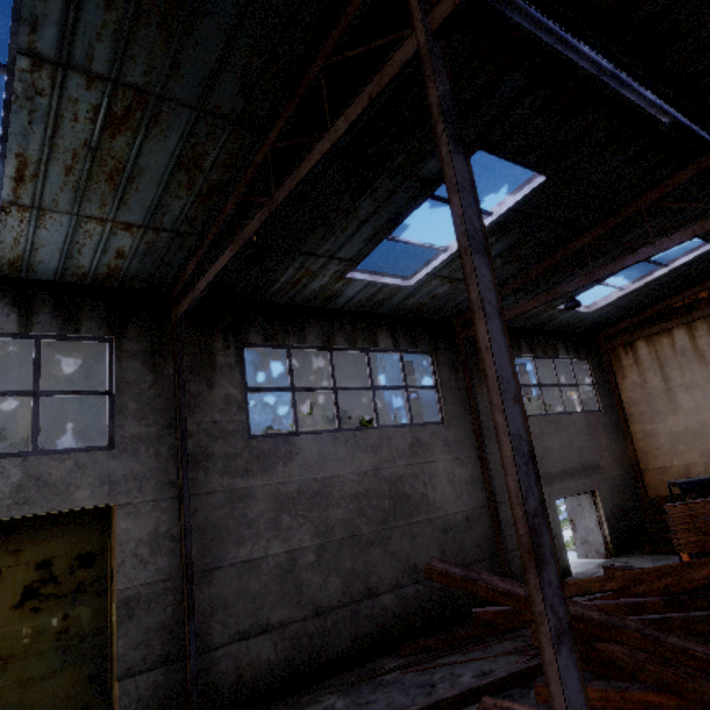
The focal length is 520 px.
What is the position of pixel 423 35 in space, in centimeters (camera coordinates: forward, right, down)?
(458, 63, -288)

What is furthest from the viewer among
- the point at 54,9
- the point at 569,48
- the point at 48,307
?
the point at 48,307

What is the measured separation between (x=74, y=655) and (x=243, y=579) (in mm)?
2706

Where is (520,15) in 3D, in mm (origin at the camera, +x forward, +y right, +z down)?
(5929, 1986, -4064)

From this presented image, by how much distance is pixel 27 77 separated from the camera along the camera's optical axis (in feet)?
20.5

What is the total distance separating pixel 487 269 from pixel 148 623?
28.3ft

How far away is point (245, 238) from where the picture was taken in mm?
8096

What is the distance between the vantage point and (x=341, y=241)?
10475 millimetres

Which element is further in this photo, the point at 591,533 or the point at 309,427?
the point at 309,427

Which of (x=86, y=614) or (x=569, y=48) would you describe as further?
(x=86, y=614)

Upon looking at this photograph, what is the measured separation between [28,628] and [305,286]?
7.56 m

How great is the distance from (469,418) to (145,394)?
27.9ft

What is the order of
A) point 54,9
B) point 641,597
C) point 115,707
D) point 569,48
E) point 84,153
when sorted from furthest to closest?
point 115,707 → point 641,597 → point 84,153 → point 569,48 → point 54,9

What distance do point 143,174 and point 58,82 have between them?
5.56 feet

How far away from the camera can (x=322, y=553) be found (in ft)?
37.2

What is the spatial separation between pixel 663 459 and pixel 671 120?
13.7m

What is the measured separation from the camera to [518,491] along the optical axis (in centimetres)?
358

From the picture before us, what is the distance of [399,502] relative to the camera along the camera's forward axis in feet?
41.7

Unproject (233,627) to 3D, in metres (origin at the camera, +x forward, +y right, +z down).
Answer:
(10.07, -2.13, 4.92)

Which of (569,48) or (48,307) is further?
(48,307)

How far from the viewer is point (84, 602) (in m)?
9.24

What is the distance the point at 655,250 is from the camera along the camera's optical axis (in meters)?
10.5

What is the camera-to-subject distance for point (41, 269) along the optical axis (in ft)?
32.0
